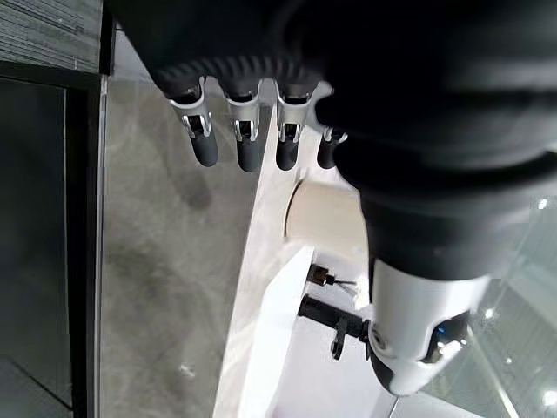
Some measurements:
Q: Please report the distance between the lens and the spot at pixel column 116, row 198. Tell me briefly.
A: Depth: 0.26 metres.
Q: Estimate the camera's range to the spot at pixel column 235, row 313. Tell me briefly.
A: 0.26 metres.
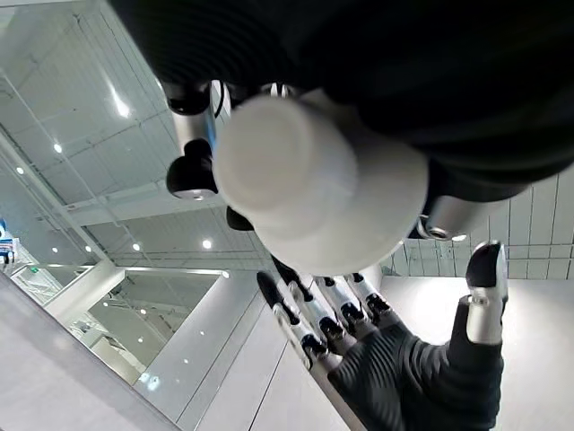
Q: Please report the distance between the lens and the spot at pixel column 371, row 175. Tell me briefly.
A: Depth: 0.07 metres.
Q: Estimate the camera's range to the spot at pixel column 404, row 189. Tell me briefly.
A: 0.07 metres.
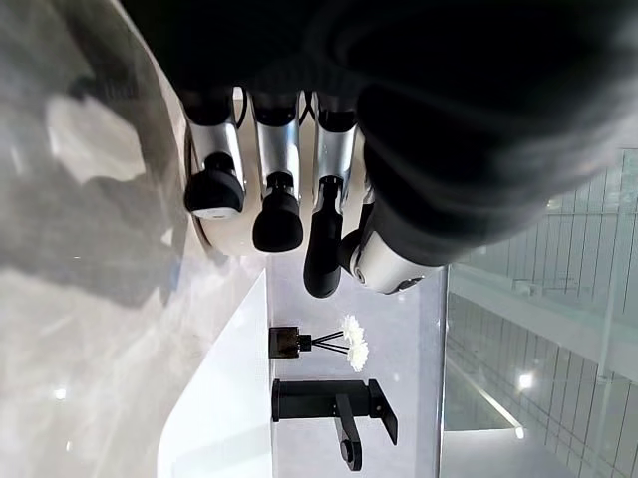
Q: Please report the distance between the lens and the spot at pixel column 114, row 307. Tell me briefly.
A: Depth: 0.09 metres.
Q: Estimate the camera's range to the spot at pixel column 30, row 87. Tell me briefly.
A: 0.06 metres.
